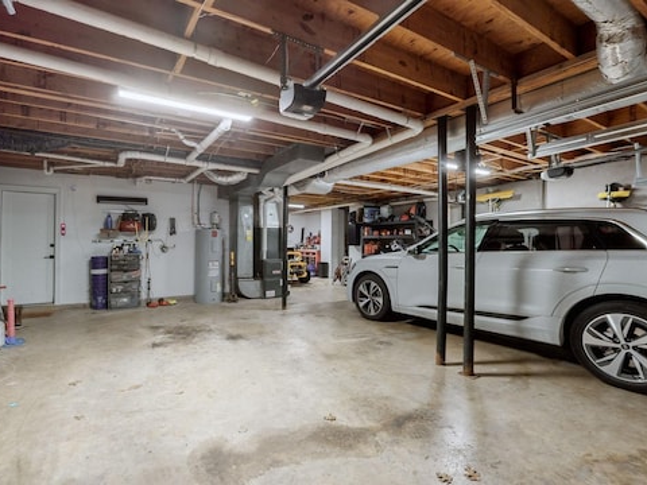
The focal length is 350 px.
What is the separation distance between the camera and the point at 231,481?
1.57 metres

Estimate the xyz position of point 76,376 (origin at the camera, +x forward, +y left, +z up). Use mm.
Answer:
(2638, 2003, -1084)

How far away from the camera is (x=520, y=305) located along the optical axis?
338 centimetres

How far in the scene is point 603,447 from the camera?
6.81ft

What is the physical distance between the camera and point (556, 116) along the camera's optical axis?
9.20 ft

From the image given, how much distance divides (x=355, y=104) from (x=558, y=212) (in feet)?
6.93

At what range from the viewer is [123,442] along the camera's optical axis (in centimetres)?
181

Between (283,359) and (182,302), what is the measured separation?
3651 millimetres

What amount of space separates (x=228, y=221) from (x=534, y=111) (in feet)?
17.9

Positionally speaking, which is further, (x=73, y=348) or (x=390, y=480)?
(x=73, y=348)

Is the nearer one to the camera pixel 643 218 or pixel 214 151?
pixel 643 218

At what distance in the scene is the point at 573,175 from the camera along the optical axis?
241 inches

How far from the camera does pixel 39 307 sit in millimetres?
5173

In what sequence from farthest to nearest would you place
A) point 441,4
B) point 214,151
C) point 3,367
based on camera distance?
1. point 214,151
2. point 3,367
3. point 441,4

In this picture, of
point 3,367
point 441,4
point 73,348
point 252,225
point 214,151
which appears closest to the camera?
point 441,4

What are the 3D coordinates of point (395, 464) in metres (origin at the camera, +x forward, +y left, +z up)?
(1.80, -0.34, -1.09)

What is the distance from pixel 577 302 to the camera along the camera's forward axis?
10.2ft

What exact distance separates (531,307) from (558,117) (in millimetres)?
1568

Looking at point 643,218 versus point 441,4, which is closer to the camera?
point 441,4

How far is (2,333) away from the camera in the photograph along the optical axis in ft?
10.6

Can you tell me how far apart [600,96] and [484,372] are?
217 centimetres

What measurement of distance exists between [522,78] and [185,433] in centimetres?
332

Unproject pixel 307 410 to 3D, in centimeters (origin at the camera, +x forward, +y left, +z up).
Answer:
(229, 11, -109)
